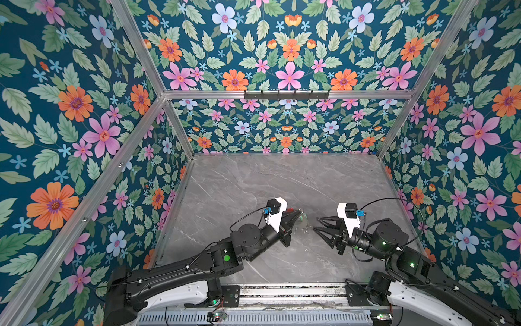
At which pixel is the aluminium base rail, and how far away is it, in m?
(324, 294), 0.769 m
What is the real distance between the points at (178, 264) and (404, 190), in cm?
109.5
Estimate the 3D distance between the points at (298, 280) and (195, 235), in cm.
49.5
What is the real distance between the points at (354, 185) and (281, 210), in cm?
70.2
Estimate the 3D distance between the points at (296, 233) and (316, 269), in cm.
16.8
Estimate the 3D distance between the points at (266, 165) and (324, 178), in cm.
34.9
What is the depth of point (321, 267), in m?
0.83
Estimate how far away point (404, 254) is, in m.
0.51
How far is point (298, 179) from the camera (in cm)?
111.2
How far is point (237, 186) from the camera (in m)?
1.08
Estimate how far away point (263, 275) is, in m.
0.81
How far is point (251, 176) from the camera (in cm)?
113.0
